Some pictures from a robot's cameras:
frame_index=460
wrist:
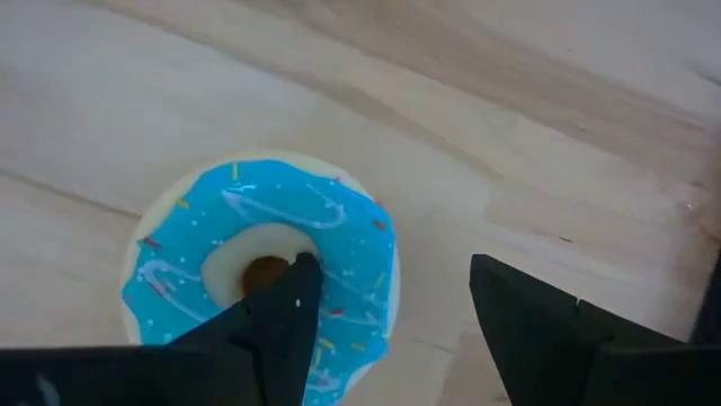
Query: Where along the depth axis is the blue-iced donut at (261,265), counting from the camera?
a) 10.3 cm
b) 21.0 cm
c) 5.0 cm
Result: a
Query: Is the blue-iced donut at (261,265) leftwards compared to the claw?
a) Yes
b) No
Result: a
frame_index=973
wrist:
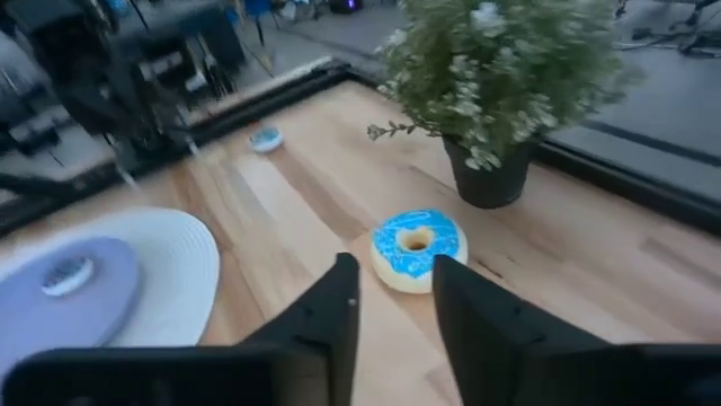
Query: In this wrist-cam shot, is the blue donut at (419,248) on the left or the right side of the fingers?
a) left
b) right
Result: b
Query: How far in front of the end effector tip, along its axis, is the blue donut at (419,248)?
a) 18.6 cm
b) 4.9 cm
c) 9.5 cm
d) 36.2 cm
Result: a
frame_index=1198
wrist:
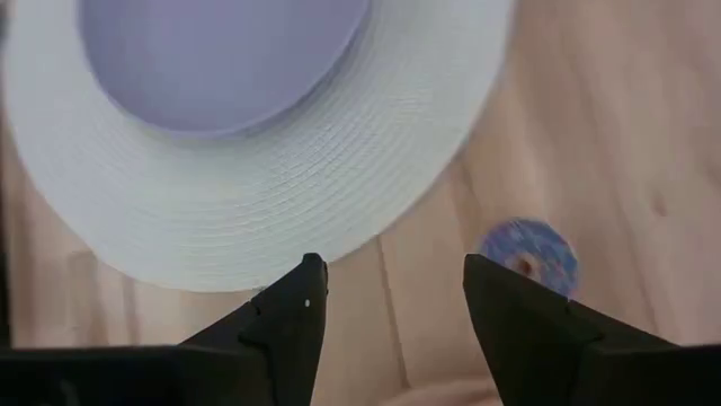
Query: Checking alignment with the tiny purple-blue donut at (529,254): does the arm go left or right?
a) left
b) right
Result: b
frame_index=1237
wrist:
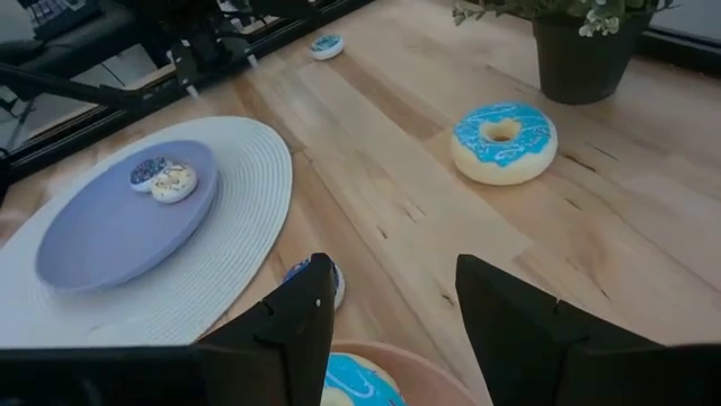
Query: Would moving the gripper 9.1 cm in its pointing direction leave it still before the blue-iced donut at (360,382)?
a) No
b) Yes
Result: a
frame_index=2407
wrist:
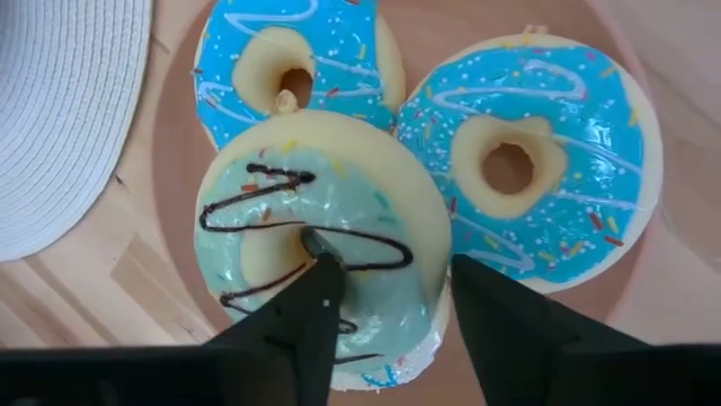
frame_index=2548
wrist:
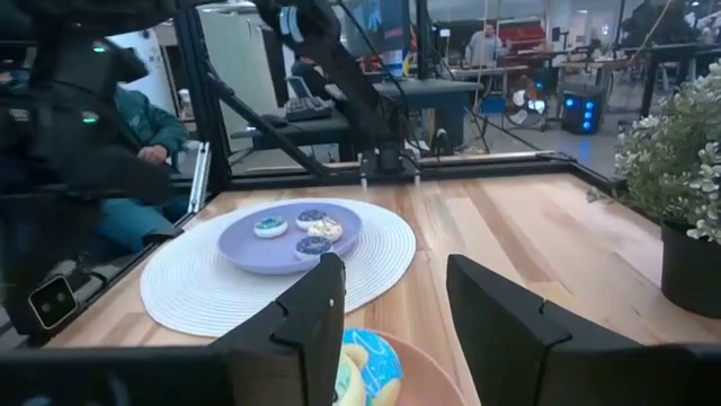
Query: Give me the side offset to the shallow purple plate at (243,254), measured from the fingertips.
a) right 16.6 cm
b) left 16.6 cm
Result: b
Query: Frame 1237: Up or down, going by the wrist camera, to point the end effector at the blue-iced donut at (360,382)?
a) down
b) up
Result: a
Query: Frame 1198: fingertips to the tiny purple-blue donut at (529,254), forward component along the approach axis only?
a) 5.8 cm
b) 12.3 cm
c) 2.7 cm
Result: a
